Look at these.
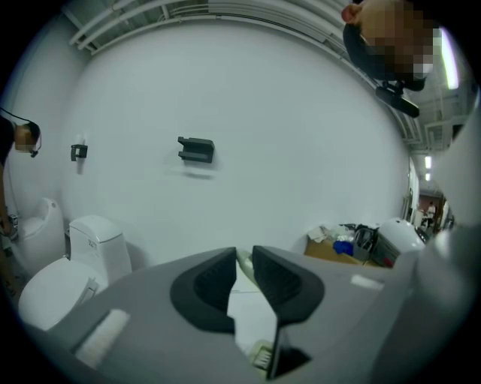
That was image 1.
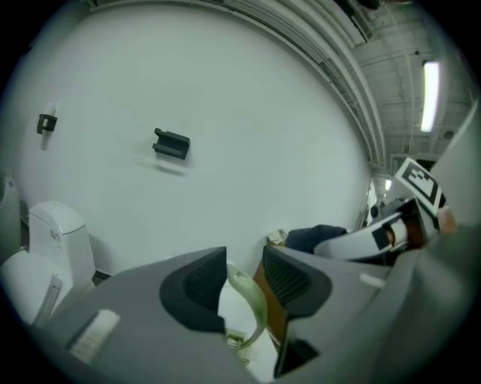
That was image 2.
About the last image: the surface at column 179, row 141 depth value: 47.3 centimetres.
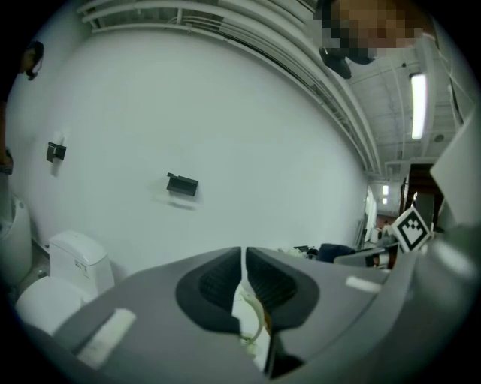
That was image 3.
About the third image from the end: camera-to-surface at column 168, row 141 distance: 54.6 centimetres.
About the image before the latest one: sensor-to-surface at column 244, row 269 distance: 84.9 centimetres.
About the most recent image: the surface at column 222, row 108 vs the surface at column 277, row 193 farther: The surface at column 277, row 193.
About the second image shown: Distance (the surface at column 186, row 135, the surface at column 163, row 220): 49.1 centimetres.
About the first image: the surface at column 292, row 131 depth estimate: 61.8 centimetres.
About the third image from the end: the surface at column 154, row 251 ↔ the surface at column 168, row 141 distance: 72.1 centimetres.
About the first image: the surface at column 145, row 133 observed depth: 51.7 centimetres.
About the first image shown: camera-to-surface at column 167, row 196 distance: 58.3 centimetres.
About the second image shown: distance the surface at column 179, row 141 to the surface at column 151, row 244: 62.0 centimetres.
